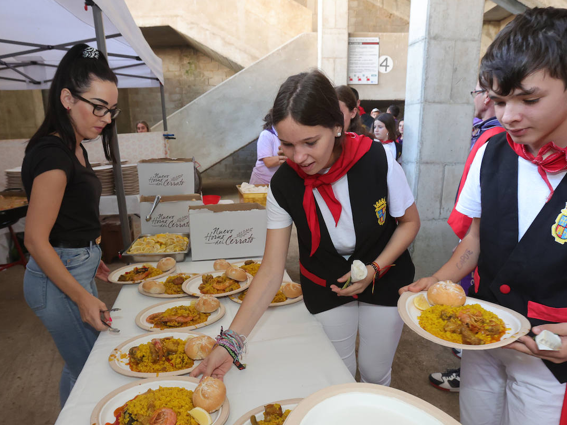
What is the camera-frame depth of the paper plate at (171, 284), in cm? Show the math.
Edge pixels: (138, 289), (197, 274)
Physical span across the line of sight ≈ 29.6 cm
Apparent span = √((197 − 138)² + (289 − 274)²) = 61 px
Focal length ≈ 380 px
Depth = focal length × physical span ÷ apparent span = 380 × 29.6 ÷ 61 = 184.4 cm
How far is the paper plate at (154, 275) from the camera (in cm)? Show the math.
Edge pixels: (108, 278), (176, 266)
Physical span across the line of sight ≈ 39.1 cm
Apparent span = √((176 − 108)² + (278 − 266)²) = 69 px
Depth = focal length × physical span ÷ apparent span = 380 × 39.1 ÷ 69 = 215.3 cm
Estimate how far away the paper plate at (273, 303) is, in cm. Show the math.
Edge pixels: (229, 296), (303, 299)
Physical span across the line of sight ≈ 35.0 cm
Apparent span = √((303 − 229)² + (299 − 296)²) = 74 px
Depth = focal length × physical span ÷ apparent span = 380 × 35.0 ÷ 74 = 179.7 cm
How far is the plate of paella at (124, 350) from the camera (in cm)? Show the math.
Edge pixels: (109, 364), (199, 360)
Physical span across the line of sight ≈ 30.9 cm
Apparent span = √((199 − 109)² + (364 − 360)²) = 90 px
Depth = focal length × physical span ÷ apparent span = 380 × 30.9 ÷ 90 = 130.5 cm
